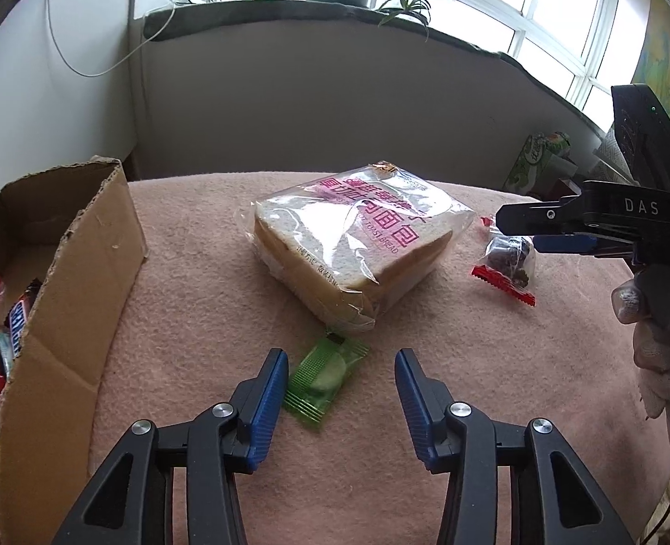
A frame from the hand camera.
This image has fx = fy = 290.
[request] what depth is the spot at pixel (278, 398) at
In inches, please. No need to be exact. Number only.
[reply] 4
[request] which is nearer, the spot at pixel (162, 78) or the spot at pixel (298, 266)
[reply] spot at pixel (298, 266)
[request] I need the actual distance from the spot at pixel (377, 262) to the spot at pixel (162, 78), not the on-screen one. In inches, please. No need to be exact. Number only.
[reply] 25
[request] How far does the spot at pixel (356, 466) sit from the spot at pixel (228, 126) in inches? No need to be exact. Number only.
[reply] 26
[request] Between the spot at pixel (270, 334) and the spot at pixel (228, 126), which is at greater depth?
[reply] spot at pixel (228, 126)
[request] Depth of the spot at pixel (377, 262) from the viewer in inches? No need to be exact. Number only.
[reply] 5
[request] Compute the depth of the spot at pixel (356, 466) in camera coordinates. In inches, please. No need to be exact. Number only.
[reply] 4
